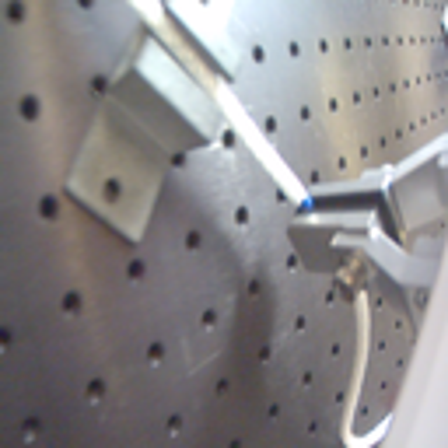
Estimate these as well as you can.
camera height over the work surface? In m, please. 0.120
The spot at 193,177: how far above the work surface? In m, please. 0.000
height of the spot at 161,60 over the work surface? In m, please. 0.029
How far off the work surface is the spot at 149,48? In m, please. 0.029
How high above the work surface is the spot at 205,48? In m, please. 0.028
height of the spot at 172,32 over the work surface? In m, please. 0.023
